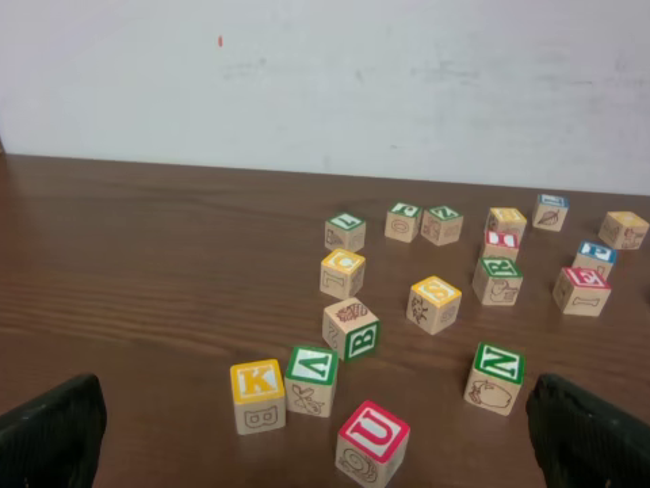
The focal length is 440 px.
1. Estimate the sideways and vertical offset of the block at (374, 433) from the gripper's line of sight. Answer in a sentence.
To face the block at (374, 433) head-on, the hand should translate 3.4 centimetres to the right and 12.6 centimetres down.
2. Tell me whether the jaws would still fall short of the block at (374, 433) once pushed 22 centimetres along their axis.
No
